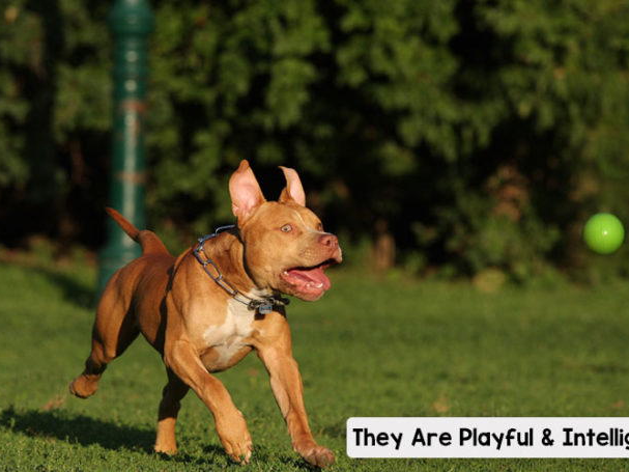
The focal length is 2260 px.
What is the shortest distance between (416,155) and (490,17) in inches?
232

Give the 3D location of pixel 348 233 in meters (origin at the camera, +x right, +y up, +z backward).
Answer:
(0.65, 0.04, -43.35)

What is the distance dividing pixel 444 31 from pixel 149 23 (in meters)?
7.25

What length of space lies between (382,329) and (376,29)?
7178 mm

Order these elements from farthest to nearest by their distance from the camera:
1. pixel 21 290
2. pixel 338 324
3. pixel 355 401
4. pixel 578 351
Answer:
pixel 21 290, pixel 338 324, pixel 578 351, pixel 355 401

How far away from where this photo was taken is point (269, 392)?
2033 centimetres

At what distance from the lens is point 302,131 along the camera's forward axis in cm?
3966

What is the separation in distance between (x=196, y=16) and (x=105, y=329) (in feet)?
81.1

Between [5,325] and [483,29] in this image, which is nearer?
[5,325]

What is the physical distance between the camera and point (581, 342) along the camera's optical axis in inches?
1071

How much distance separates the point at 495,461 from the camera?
1382 centimetres

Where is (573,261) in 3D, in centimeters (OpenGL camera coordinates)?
(456, -46, -3990)

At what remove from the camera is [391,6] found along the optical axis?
34.7 meters

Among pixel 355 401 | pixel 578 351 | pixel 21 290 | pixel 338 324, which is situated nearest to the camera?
pixel 355 401

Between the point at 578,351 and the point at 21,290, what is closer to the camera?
the point at 578,351

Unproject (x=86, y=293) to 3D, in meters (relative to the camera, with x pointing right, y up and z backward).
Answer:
(-3.55, -0.89, -35.29)

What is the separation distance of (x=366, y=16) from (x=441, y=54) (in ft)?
6.05

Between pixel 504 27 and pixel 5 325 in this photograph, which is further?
pixel 504 27

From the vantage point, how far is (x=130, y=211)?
2944 centimetres

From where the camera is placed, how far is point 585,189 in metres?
38.9

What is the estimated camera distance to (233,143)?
40.6 m

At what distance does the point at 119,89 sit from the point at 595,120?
999cm

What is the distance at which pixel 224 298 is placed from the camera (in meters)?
12.1
